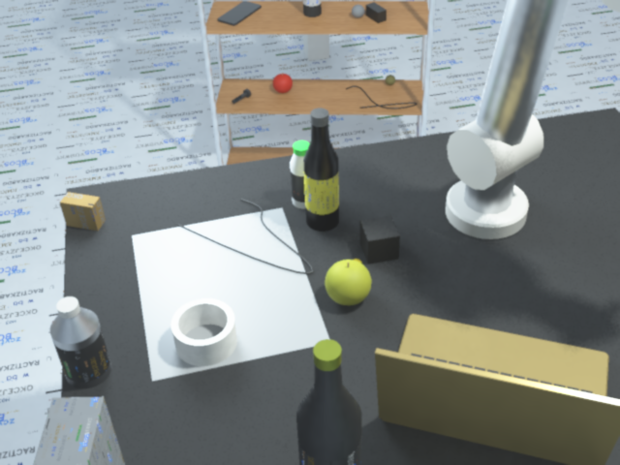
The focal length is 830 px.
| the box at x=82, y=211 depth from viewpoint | 1.48 m |
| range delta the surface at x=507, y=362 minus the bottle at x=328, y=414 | 0.31 m |
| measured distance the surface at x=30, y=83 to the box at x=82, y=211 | 2.42 m |
